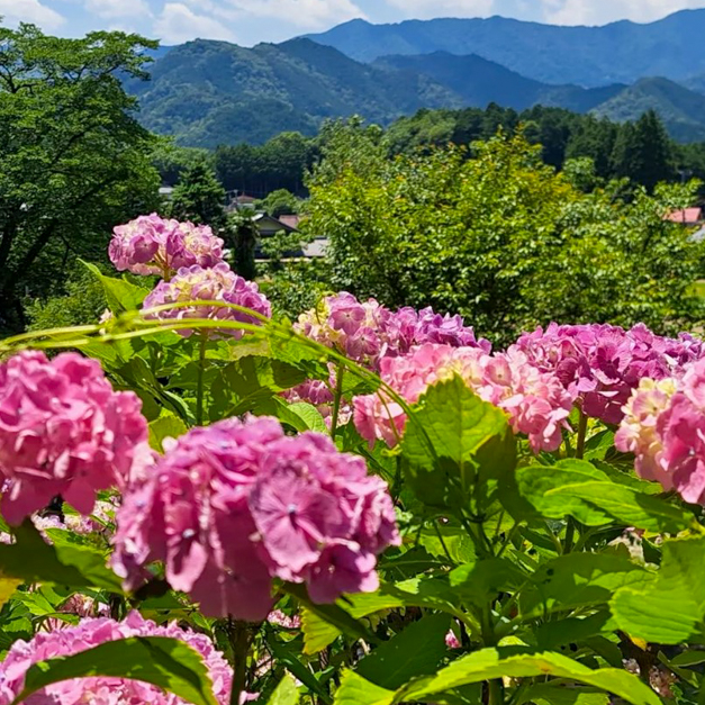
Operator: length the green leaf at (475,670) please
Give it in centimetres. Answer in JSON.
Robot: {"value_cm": 16.0}
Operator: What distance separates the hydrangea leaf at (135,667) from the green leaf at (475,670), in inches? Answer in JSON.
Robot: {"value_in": 6.7}
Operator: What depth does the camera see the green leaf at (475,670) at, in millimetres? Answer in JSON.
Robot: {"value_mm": 678}
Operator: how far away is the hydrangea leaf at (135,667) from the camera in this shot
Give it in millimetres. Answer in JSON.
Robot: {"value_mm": 692}
